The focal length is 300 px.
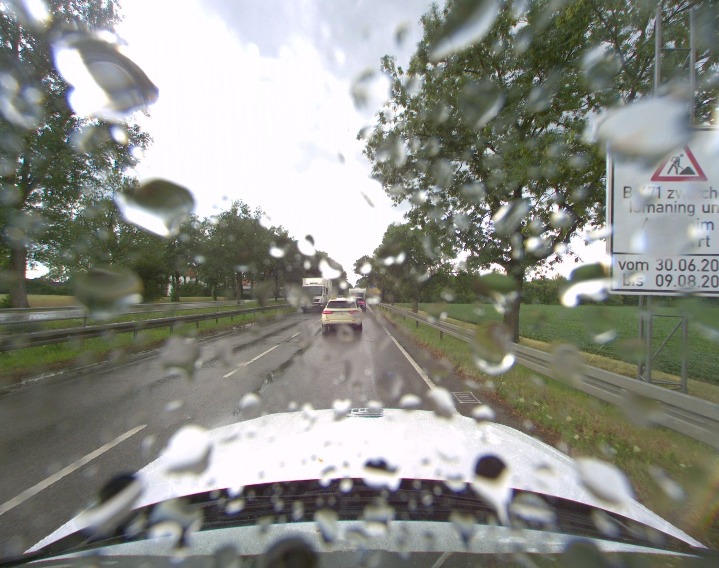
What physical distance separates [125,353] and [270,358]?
432 centimetres

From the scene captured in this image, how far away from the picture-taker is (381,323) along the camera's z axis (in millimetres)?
16870

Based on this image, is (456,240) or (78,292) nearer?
(456,240)

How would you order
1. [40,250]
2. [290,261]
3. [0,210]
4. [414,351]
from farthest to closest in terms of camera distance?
[290,261], [40,250], [0,210], [414,351]

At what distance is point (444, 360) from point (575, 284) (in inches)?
115

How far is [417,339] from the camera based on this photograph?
955 centimetres

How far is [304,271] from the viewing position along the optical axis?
163 ft

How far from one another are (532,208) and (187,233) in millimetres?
44297

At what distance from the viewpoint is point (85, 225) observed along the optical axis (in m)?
26.4

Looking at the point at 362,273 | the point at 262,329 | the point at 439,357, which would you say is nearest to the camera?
the point at 439,357

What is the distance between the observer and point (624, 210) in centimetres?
467

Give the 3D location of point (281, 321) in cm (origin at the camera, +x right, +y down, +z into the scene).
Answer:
(-491, 235, 1873)

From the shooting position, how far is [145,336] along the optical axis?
10.4m

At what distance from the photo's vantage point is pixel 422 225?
1414 cm

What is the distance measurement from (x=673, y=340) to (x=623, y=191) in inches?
869

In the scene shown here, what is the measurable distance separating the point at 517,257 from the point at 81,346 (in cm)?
1442

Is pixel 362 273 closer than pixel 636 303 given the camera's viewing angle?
No

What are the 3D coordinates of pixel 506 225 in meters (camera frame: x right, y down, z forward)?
(5.27, -2.07, 11.10)

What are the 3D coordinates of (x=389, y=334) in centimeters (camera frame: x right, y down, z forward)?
(118, 196, 1194)

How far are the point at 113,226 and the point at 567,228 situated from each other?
43.3 metres

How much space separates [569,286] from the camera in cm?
496

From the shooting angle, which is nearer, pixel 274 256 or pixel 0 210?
pixel 0 210

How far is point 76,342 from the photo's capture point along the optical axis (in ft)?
30.2
